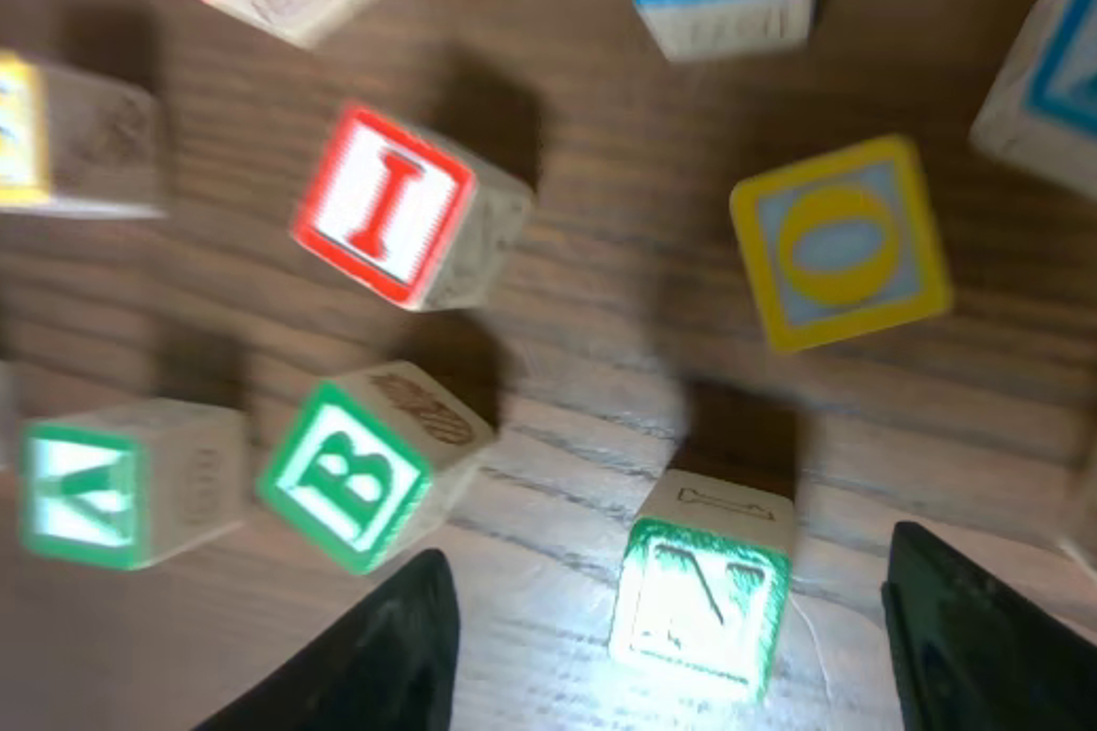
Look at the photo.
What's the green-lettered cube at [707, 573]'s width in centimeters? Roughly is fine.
3 centimetres

